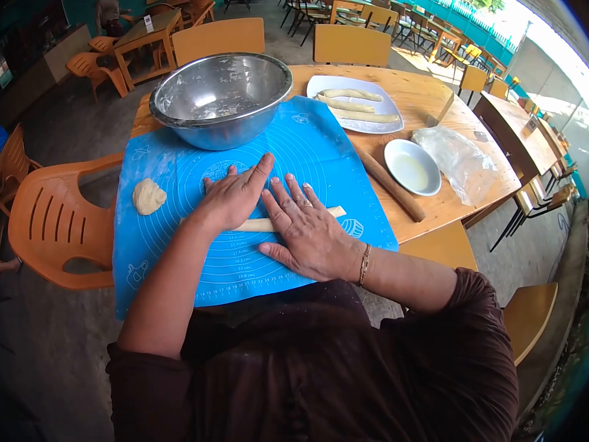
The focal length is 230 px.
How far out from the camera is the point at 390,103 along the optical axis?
0.496 meters

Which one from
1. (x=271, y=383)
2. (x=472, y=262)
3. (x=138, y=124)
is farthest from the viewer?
(x=472, y=262)

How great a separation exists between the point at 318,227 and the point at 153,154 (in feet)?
1.179

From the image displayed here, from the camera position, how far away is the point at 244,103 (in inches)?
18.38

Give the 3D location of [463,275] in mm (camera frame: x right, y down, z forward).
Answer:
(236, 77, 244)

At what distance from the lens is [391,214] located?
380 mm

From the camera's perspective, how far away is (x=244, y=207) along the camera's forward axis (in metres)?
0.265

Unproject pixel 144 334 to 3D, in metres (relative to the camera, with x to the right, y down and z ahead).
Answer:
(-0.170, 0.133, 0.194)

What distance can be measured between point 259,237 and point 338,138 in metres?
0.246

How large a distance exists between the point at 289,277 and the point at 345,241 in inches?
3.80

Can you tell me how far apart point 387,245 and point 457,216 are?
0.216m

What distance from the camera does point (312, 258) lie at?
0.290m

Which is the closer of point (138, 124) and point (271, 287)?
point (271, 287)

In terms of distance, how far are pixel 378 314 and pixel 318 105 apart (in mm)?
944

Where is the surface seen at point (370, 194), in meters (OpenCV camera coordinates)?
(0.138, -0.048, 0.392)

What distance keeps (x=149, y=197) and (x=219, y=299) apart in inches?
8.12

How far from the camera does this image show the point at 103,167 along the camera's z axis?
972mm

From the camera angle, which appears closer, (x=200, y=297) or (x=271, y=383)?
(x=271, y=383)

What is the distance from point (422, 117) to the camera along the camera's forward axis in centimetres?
52.0

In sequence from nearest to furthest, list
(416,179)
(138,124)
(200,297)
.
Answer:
1. (200,297)
2. (416,179)
3. (138,124)

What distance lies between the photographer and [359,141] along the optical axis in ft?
1.467

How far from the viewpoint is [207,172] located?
1.252 ft

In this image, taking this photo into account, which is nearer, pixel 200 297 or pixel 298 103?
pixel 200 297
